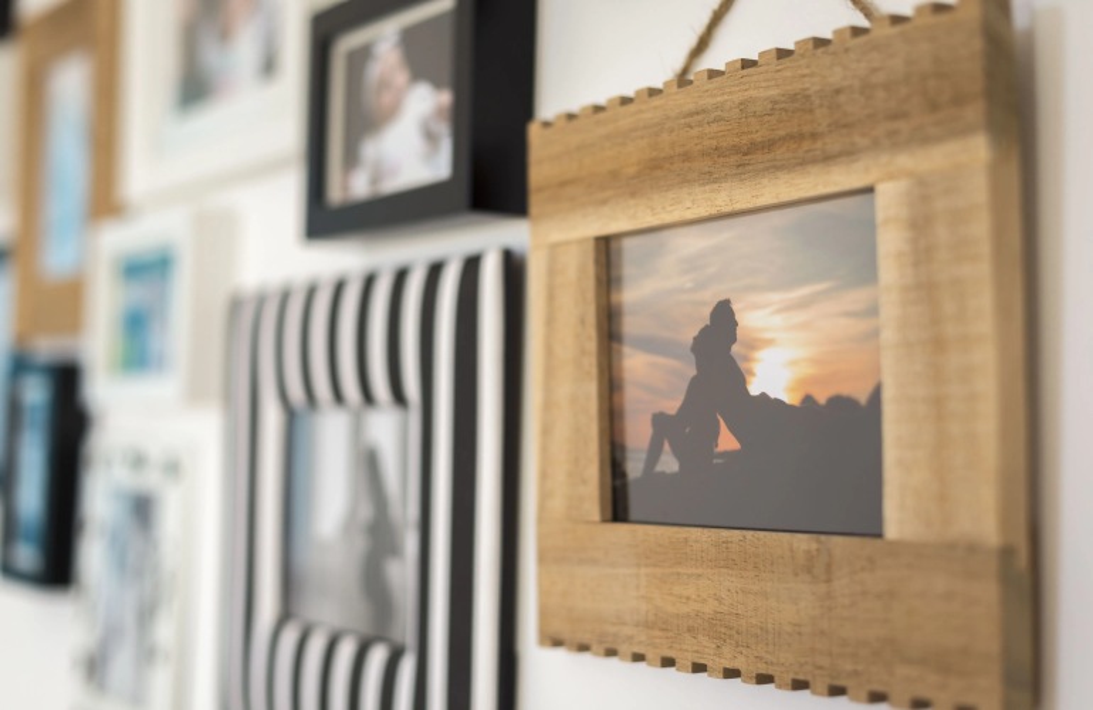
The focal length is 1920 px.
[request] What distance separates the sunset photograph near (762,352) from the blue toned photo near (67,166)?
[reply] 699 mm
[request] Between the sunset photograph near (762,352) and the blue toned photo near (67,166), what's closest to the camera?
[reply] the sunset photograph
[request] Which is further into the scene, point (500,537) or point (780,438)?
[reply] point (500,537)
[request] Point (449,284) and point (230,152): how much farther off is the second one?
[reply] 199 mm
